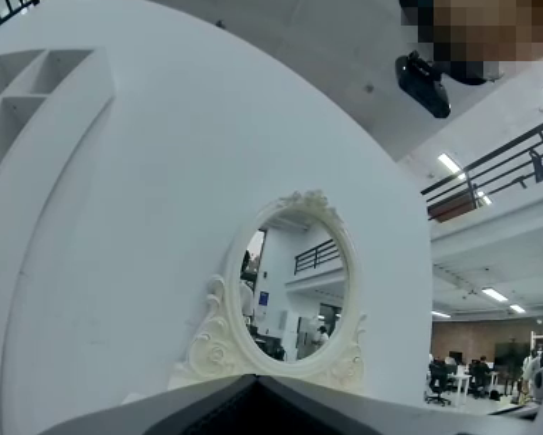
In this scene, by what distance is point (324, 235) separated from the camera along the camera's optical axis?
897mm

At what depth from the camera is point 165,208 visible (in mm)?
720

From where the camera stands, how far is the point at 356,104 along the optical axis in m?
4.514

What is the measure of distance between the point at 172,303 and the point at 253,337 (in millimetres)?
289

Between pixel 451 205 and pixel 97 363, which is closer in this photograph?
pixel 97 363

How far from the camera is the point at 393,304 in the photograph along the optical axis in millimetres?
892

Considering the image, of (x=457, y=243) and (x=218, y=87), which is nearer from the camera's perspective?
(x=218, y=87)

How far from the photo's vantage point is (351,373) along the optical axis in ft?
2.131

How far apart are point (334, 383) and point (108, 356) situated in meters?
0.786

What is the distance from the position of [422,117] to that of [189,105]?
15.627 ft

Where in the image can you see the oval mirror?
(299, 280)

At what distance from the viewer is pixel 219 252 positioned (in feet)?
2.356

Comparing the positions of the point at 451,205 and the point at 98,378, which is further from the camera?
the point at 451,205

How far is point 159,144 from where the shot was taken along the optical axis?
819mm

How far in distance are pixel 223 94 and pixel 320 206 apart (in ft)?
2.419

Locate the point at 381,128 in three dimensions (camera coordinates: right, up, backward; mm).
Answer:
(2493, 2118, -4750)

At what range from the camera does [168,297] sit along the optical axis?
601 millimetres

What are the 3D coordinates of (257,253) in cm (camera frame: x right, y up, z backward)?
(-4.8, -12.7, -75.4)
